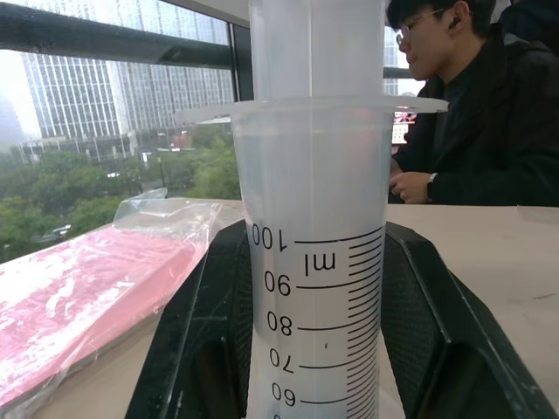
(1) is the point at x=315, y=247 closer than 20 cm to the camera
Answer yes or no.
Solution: Yes.
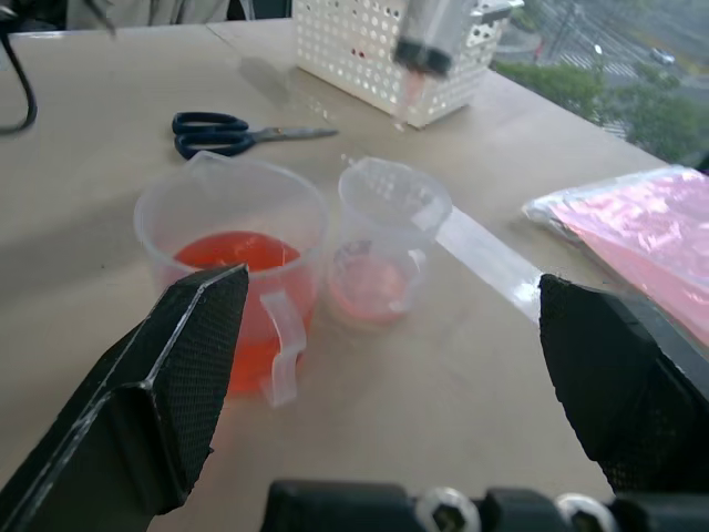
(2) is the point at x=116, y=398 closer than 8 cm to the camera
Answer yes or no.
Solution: Yes.
